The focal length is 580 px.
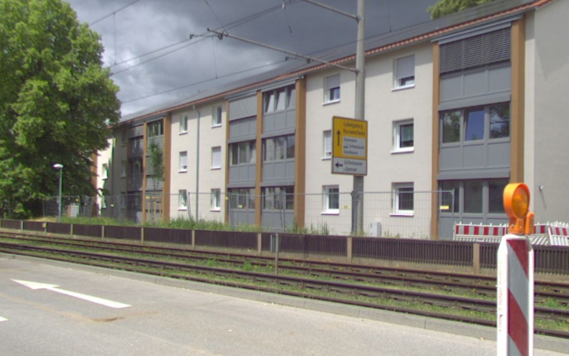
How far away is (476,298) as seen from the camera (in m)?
10.1

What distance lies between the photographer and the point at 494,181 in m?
19.9

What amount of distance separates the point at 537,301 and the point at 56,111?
39.0 m

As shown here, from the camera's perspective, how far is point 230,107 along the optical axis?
115ft

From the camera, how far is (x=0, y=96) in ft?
138

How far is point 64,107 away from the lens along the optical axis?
42.9 m

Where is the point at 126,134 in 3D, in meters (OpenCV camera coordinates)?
(-13.16, -3.51, 49.66)

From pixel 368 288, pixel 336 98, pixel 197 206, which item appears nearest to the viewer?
pixel 368 288

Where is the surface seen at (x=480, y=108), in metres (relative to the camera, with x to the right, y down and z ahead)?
(7.17, -2.48, 20.82)

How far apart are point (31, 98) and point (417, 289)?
118ft

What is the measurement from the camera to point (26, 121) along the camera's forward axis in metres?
40.9

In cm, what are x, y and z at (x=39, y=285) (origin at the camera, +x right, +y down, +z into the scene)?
(-479, 205, 1165)

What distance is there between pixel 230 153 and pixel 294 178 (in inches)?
266

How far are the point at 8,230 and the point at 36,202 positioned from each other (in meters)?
6.18

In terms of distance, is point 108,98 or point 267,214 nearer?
point 267,214

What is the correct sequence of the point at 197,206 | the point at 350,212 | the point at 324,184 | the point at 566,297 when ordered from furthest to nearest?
the point at 197,206 → the point at 324,184 → the point at 350,212 → the point at 566,297

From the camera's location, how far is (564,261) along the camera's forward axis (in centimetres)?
1167

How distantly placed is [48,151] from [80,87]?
526 centimetres

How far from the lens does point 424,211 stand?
22.9m

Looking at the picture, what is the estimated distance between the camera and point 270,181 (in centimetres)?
3133

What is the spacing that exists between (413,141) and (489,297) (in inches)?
545

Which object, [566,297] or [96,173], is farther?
[96,173]

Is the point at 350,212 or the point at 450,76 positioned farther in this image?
the point at 350,212
